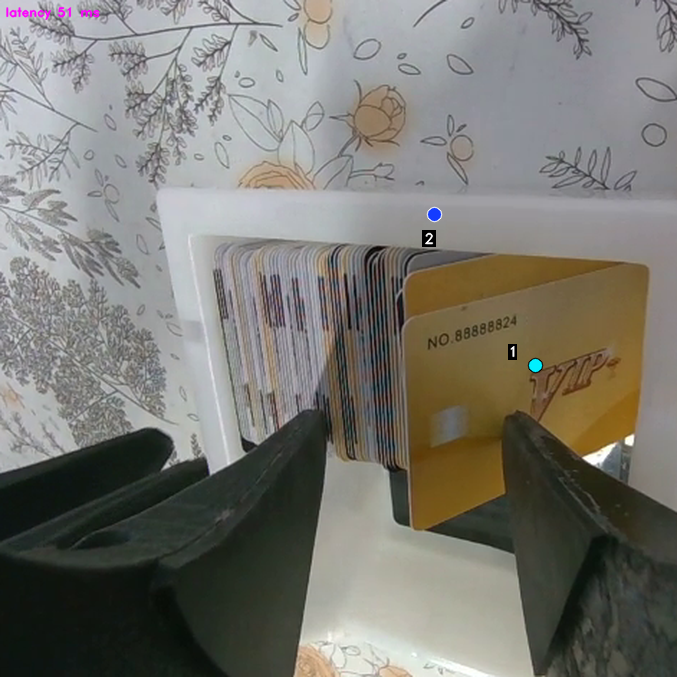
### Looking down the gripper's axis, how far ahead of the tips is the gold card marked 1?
7 millimetres

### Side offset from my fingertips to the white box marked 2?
right 4 millimetres

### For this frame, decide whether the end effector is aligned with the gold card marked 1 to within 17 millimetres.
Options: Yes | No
No

